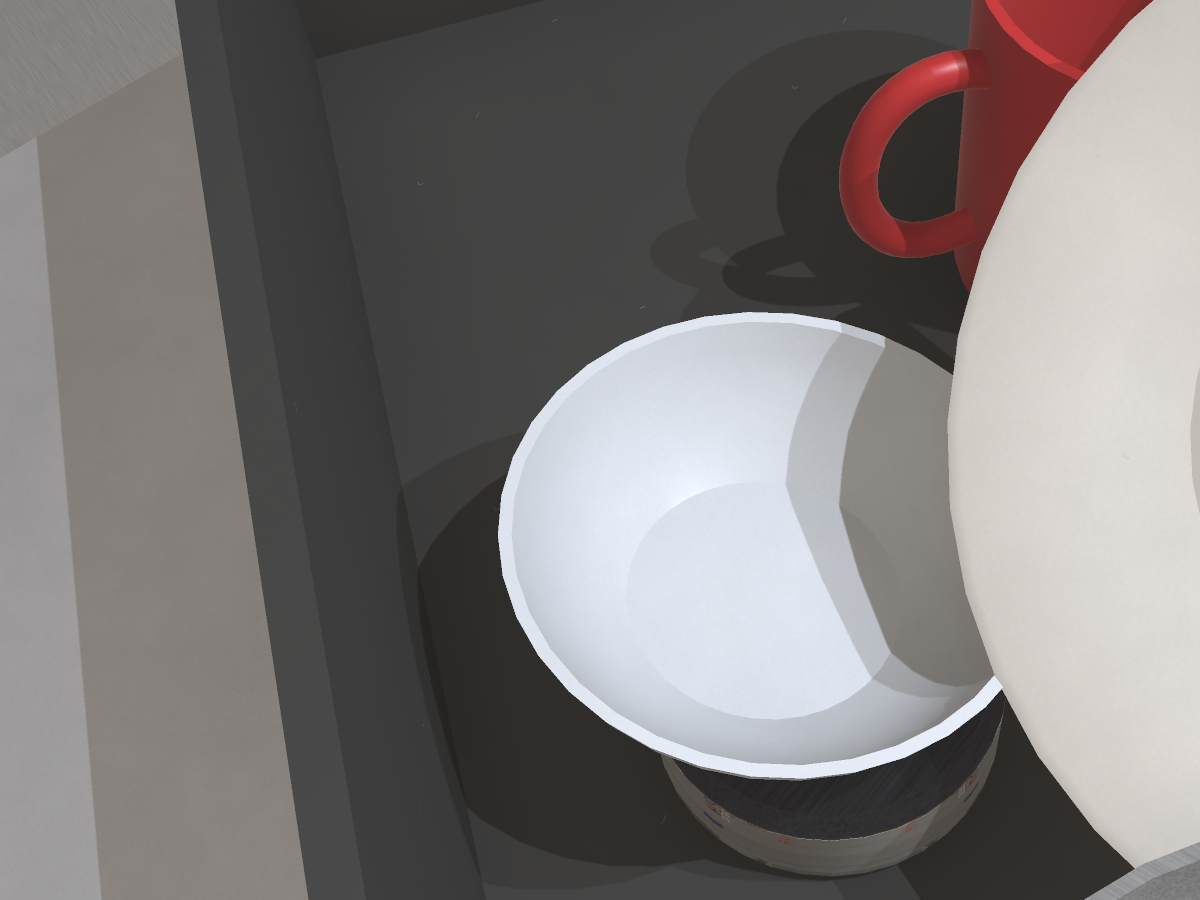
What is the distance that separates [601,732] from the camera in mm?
460

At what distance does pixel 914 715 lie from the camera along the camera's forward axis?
0.394 meters

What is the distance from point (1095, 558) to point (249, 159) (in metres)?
0.192

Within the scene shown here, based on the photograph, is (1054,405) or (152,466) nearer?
(1054,405)

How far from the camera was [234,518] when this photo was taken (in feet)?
1.672

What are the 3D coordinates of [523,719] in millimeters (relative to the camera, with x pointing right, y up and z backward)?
(-20, -69, -464)

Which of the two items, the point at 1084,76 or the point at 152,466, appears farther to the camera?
the point at 152,466

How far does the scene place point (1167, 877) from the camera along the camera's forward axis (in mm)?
318

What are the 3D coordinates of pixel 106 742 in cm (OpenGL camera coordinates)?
(-13.0, -7.7, -47.8)

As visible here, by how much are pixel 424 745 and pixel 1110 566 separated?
15.2cm

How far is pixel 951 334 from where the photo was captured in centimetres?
51.0

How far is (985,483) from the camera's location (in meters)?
0.389

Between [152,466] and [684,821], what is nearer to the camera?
[684,821]

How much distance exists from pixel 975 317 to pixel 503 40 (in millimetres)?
250

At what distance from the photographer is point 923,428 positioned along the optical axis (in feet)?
1.420

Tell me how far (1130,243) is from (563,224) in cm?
20.8

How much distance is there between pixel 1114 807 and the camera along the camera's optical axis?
14.26 inches
